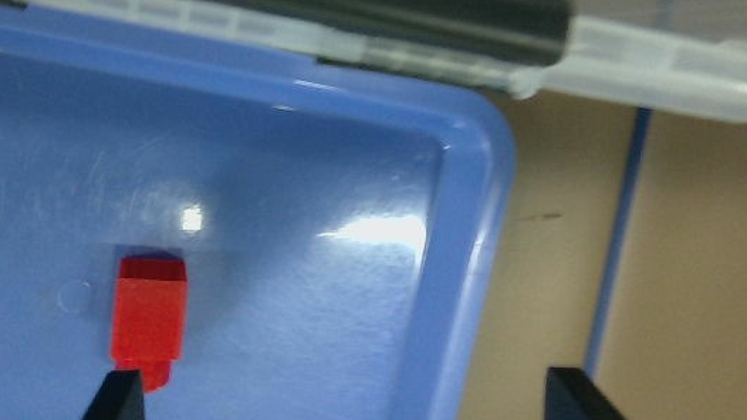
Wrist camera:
how much do we translate the arm in the plane normal to the approach direction to target the blue tray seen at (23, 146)
Answer in inches. No need to be exact.
5 inches to the left, then 2 inches up
Along the approach direction, how far is the blue tray past the fingertips? Answer in inches. No need to be exact.
6 inches
